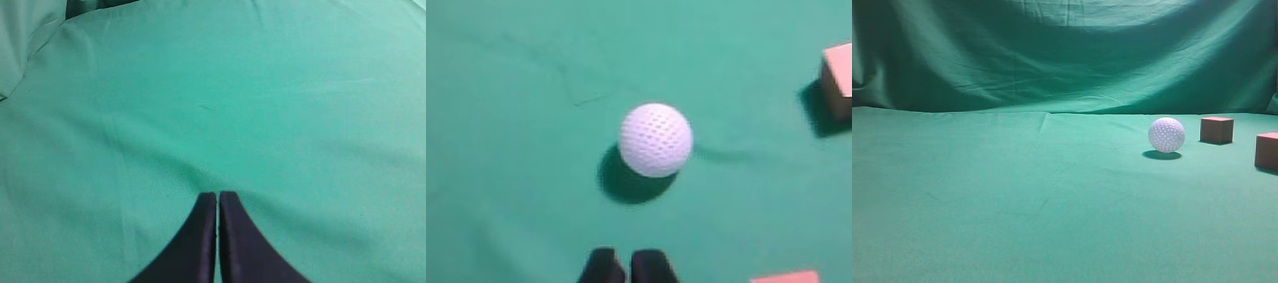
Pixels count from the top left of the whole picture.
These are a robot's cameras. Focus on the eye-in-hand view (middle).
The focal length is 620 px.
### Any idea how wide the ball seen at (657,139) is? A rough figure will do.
0.04 m.

